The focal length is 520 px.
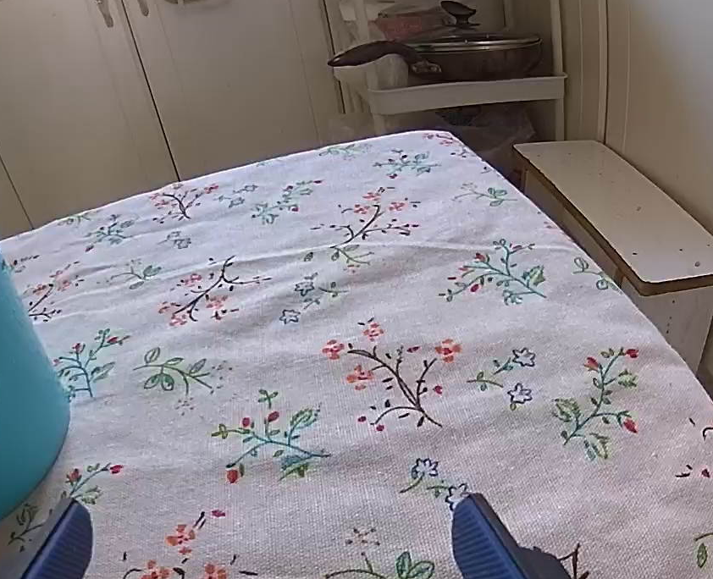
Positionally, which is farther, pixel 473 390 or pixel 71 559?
pixel 473 390

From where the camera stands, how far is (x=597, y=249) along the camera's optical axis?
1.889ft

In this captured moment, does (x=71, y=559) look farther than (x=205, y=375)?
No

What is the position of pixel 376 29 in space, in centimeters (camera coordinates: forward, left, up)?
(78.1, -4.6, 42.8)

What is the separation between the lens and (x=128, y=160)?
0.991 metres

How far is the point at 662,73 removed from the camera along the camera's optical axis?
0.579 m

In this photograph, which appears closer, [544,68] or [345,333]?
[345,333]

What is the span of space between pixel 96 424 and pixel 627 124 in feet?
2.631

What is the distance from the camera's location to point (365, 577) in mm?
128

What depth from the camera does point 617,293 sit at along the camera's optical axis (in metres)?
0.210

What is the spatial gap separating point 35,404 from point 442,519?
0.488ft

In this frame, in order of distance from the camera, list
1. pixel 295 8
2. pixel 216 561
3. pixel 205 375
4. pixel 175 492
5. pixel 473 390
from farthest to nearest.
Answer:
pixel 295 8 → pixel 205 375 → pixel 473 390 → pixel 175 492 → pixel 216 561

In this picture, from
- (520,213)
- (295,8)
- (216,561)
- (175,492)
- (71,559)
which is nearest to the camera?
(71,559)

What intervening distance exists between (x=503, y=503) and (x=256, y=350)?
116 millimetres

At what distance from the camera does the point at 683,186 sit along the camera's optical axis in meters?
0.607

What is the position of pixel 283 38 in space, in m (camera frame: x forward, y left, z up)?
(0.915, 0.121, 0.487)

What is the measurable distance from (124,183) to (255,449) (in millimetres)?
1007

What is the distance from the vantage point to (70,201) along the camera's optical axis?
3.319ft

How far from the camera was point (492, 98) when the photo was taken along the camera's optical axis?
0.805 metres

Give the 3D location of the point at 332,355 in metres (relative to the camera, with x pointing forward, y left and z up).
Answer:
(0.202, 0.009, -0.026)

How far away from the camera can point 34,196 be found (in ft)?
3.213

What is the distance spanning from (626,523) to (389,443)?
0.082 m

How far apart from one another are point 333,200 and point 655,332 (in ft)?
0.625
